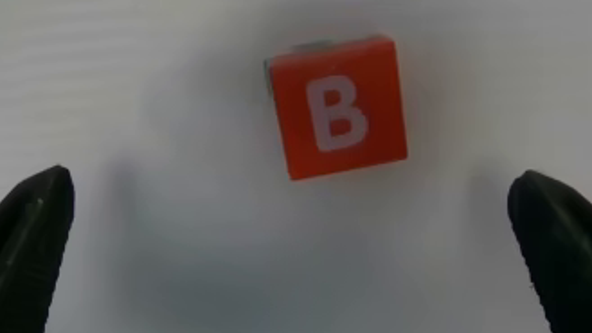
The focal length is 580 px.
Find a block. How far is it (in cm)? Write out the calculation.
Position in the image: (333, 81)
Opposite edges: (328, 44), (352, 168)
Size in pixels = √((352 − 328)² + (168 − 44)²) = 126 px
Actual size ≈ 3.1 cm
Depth = focal length × actual size ÷ size in pixels = 580 × 3.1 ÷ 126 = 14.3 cm
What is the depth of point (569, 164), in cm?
15.9
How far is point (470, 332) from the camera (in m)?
0.18
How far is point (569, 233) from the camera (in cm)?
9.9
